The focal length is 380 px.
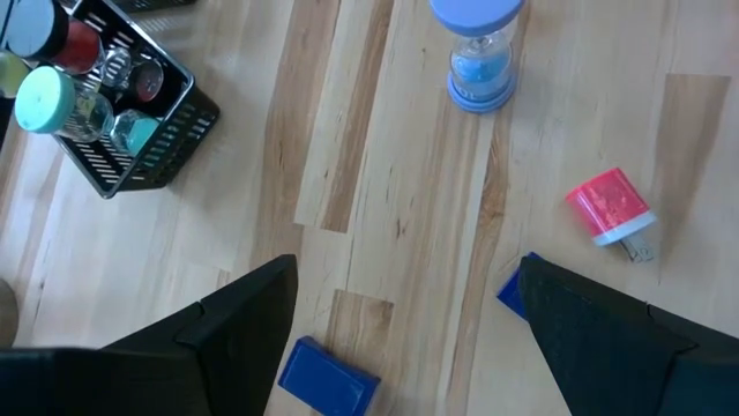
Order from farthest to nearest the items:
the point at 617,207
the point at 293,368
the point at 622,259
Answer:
the point at 293,368, the point at 622,259, the point at 617,207

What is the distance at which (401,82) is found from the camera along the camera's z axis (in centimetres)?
27.5

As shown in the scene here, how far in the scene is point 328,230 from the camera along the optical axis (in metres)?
0.28

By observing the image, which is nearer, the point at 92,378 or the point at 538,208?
the point at 92,378

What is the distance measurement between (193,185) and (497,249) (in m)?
0.25

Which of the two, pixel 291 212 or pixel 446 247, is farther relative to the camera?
pixel 291 212

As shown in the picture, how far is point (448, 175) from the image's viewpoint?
0.26 metres

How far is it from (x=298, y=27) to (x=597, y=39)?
222mm

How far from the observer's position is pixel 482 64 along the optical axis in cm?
21.3

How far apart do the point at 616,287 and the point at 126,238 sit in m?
0.38

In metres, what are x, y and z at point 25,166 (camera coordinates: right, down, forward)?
(-0.359, -0.046, 0.383)

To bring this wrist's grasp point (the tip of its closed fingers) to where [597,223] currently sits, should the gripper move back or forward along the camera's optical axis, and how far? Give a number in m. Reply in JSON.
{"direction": "forward", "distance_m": 0.092}

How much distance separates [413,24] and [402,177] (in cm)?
11.6

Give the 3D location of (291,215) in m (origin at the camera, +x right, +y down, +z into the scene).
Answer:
(-0.062, 0.003, 0.286)

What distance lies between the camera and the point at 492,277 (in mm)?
239

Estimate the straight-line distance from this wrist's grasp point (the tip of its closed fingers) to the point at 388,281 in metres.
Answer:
0.15

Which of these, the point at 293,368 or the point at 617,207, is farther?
the point at 293,368

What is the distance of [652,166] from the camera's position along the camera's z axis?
8.71 inches

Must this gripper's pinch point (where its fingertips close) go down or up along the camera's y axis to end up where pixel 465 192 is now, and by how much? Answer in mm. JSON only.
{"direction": "up", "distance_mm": 32}

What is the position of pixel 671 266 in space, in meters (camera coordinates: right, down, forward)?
(0.172, 0.031, 0.212)

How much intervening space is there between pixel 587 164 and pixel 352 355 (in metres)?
0.20

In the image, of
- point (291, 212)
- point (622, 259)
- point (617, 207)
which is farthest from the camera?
point (291, 212)

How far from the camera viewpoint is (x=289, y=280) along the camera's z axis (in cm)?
9.8

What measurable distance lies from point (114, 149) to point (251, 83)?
13.4 centimetres

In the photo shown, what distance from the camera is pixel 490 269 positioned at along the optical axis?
0.24 meters

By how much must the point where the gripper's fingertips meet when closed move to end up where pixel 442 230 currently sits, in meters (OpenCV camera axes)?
(0.037, -0.006, 0.143)

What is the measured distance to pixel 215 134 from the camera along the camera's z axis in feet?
1.04
